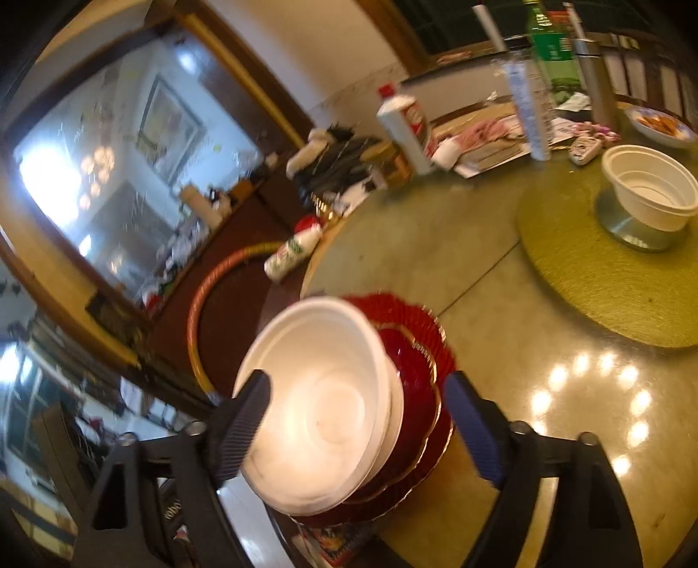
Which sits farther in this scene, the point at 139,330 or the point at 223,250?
the point at 223,250

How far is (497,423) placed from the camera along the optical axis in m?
0.07

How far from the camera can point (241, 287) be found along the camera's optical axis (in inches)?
45.05

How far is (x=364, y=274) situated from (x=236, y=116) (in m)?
1.61

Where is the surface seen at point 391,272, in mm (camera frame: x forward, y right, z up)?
(375, 50, 40)

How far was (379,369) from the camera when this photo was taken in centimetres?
13.9

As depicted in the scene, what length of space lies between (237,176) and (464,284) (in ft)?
4.68

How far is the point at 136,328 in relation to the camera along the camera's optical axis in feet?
2.84

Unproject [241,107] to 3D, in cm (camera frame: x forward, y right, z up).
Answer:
(121.7, -70.2, 118.1)

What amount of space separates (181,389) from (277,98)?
1740 mm

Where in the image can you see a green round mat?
[610, 279]

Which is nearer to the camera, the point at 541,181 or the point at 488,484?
the point at 488,484

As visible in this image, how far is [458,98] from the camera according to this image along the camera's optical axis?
116.2cm

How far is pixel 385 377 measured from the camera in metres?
0.14

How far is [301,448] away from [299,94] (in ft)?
6.90

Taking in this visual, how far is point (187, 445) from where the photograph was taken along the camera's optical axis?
2.55 inches

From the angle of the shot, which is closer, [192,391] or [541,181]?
[541,181]

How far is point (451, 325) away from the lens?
0.27m
